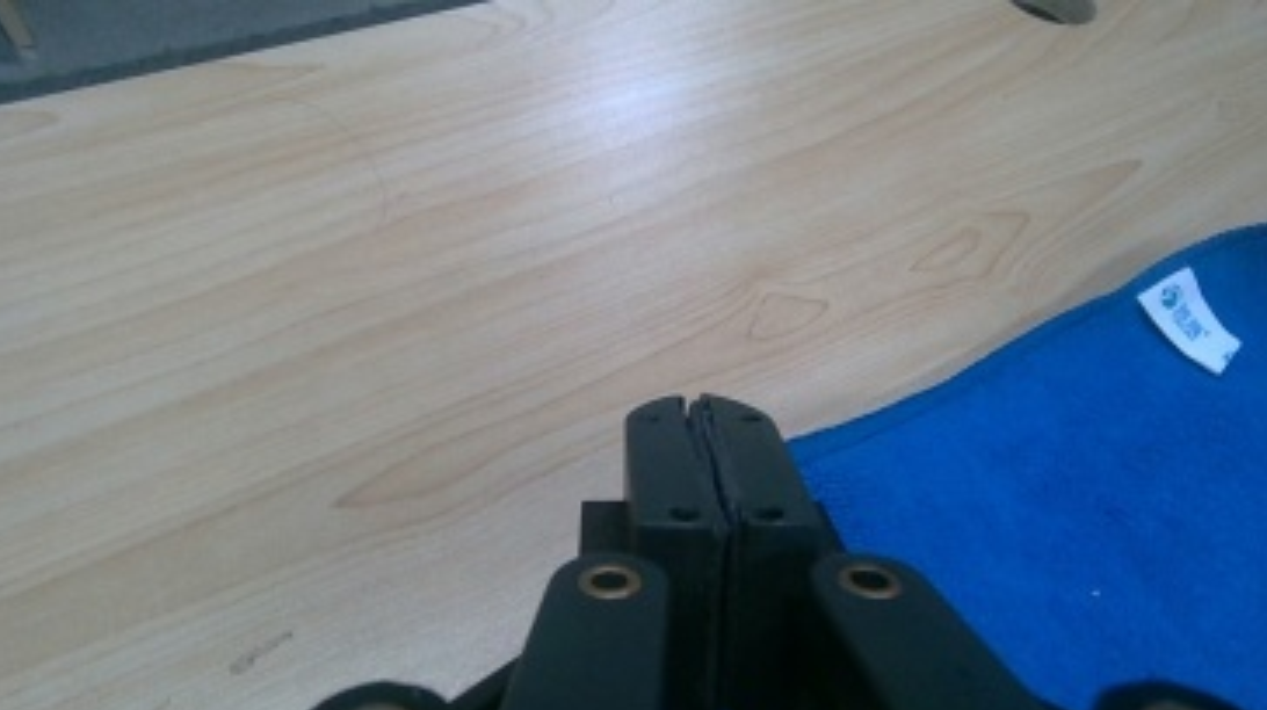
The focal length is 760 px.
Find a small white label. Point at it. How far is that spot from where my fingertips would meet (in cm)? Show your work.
Where the fingertips would meet: at (677, 467), depth ≈ 11.4 cm
Small white label: at (1174, 304), depth ≈ 25.3 cm
Forward = object depth − fingertip depth = 25.3 − 11.4 = 13.9 cm
Right of the fingertips ≈ 18.0 cm
Down from the fingertips ≈ -4.6 cm
Distance = √(forward² + right² + down²) = √(13.9² + 18.0² + (-4.6)²) = 23.2 cm
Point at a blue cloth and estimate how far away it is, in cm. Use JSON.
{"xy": [1108, 488], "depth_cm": 21.5}
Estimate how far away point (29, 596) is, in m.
0.165
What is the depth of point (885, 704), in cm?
5.6
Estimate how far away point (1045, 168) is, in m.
0.293
